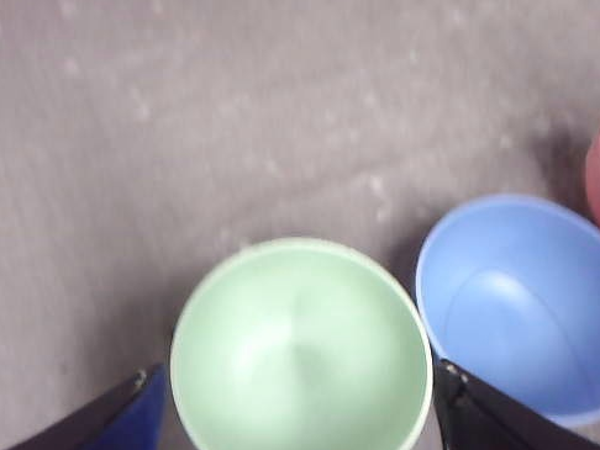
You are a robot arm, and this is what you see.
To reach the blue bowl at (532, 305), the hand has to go right.
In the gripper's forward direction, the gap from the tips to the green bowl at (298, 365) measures 23.9 cm.
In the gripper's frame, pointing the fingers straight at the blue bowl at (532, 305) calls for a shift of 17.0 cm right and 10.1 cm down.
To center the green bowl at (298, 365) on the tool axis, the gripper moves 0.3 cm left and 13.2 cm down.
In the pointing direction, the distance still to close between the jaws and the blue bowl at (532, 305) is 27.5 cm.
